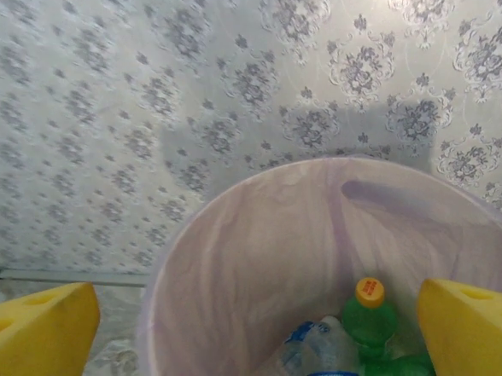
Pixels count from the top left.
The TCP must translate sideways to align with the green bottle seen at [369, 312], by 12.8 cm right.
The forward distance from the fingertips along the tool axis to the green bottle seen at [369, 312] is 19.9 cm.
